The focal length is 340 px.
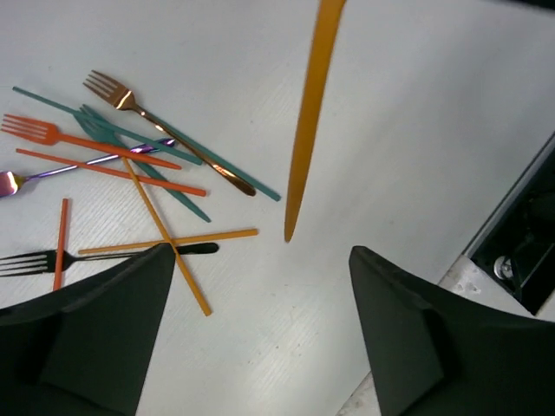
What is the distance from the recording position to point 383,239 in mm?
389

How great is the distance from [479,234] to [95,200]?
43.7 cm

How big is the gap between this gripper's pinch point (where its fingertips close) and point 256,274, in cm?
23.0

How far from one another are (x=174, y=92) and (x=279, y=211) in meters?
0.168

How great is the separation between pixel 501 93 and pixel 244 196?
331 millimetres

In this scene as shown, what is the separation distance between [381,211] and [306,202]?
88 millimetres

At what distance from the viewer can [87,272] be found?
0.352 m

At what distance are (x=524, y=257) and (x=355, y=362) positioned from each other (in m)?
0.239

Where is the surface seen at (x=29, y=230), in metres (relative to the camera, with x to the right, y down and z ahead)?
(-0.251, 0.017, 0.344)

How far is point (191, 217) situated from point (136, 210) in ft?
0.187

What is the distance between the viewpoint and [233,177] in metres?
0.363

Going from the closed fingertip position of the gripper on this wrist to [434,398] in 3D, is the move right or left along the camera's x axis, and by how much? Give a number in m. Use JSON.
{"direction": "right", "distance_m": 0.042}

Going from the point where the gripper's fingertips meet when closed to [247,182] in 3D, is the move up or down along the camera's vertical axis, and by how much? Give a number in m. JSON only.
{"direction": "up", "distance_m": 0.050}

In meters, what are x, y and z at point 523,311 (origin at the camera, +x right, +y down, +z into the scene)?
(0.309, 0.121, 0.414)

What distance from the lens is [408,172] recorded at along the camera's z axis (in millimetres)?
390

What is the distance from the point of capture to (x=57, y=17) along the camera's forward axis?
0.340m

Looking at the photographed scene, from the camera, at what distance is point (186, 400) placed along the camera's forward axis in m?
0.369

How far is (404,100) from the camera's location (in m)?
0.387

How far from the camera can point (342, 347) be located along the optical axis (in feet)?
1.274

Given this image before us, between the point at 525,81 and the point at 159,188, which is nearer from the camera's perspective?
the point at 159,188

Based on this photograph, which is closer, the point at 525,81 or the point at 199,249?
the point at 199,249

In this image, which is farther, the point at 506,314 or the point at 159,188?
the point at 159,188

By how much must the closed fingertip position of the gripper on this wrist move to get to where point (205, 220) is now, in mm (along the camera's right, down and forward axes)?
(-67, -9, 214)

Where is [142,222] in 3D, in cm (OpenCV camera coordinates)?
(-13.8, 0.9, 35.7)

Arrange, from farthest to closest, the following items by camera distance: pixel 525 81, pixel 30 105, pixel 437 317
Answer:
pixel 525 81, pixel 30 105, pixel 437 317

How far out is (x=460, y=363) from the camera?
2.49 inches

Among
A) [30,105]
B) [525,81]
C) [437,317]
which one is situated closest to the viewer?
[437,317]
